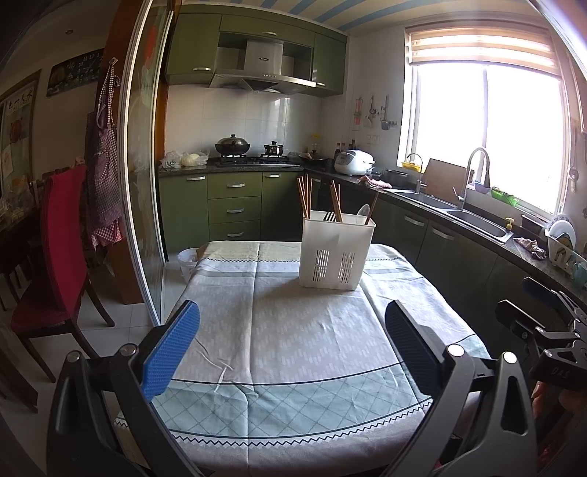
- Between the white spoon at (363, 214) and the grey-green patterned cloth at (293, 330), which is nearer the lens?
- The grey-green patterned cloth
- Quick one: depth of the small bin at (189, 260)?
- 161.3 cm
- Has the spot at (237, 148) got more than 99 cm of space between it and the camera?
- Yes
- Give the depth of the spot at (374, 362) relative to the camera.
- 31.0 cm
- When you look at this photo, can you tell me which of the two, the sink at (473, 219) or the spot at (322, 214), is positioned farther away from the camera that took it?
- The sink at (473, 219)
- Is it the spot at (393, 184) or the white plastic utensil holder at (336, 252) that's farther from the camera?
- The spot at (393, 184)
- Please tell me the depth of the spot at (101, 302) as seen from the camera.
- 118.3 cm
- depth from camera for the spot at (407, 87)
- 142.8 cm
